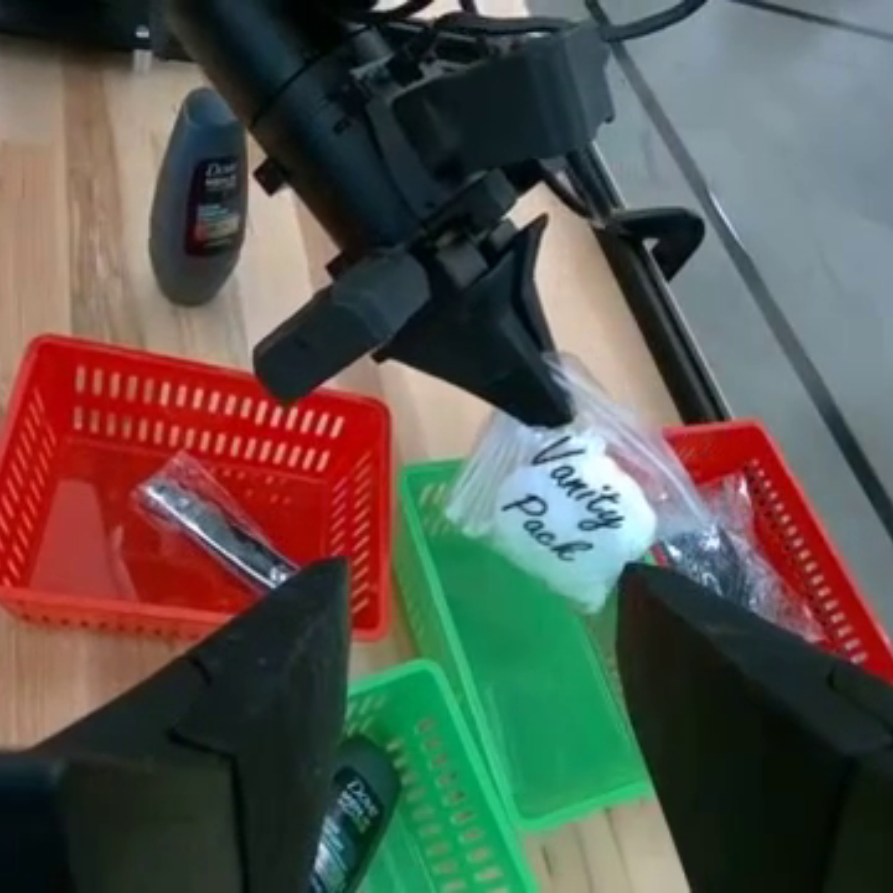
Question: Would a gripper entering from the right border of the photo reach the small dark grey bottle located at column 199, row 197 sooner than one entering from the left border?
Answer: no

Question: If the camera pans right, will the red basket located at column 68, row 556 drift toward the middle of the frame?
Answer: no

